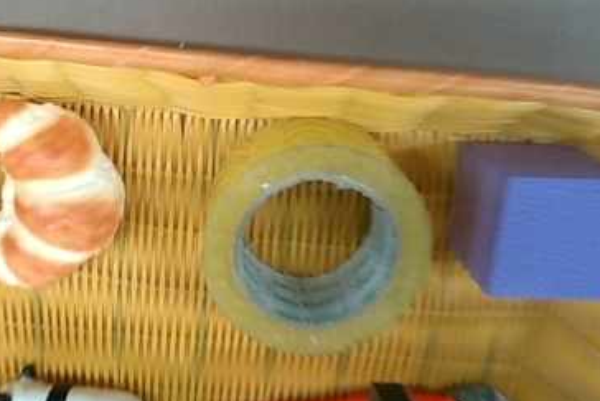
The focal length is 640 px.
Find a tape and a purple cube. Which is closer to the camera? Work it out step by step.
Tape: at (325, 312), depth ≈ 33.2 cm
Purple cube: at (544, 213), depth ≈ 28.7 cm
Compare the depths: 28.7 < 33.2
Answer: purple cube
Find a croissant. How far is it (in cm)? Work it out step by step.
Pixel: (58, 217)
Edges: (32, 286), (55, 106)
Apparent size = sqrt((55 - 32)^2 + (286 - 106)^2) = 181 px
Real size ≈ 9.2 cm
Depth = focal length * real size / apparent size = 640 * 9.2 / 181 = 32.5 cm
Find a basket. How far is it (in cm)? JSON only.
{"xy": [589, 373], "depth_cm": 34.6}
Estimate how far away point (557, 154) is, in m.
0.315
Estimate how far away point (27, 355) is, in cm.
38.4
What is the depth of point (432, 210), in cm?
35.3
